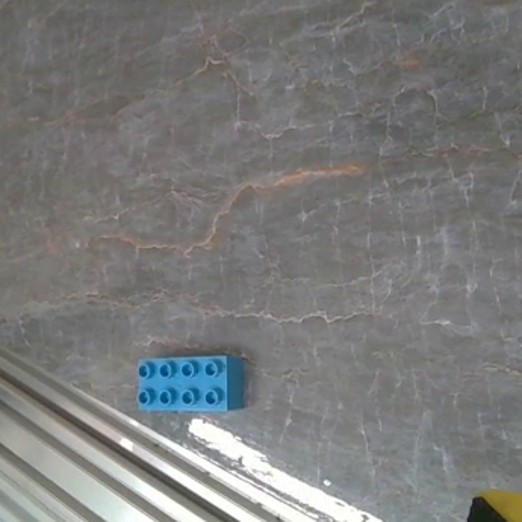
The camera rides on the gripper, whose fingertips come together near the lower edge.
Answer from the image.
<question>After a 300 mm push forward along its pointing axis, is the end effector still shy of the blue lego?</question>
<answer>No</answer>
<question>Sideways move to line up with the blue lego, please. Use millimeters. No need to be exact.</question>
<answer>31 mm left</answer>
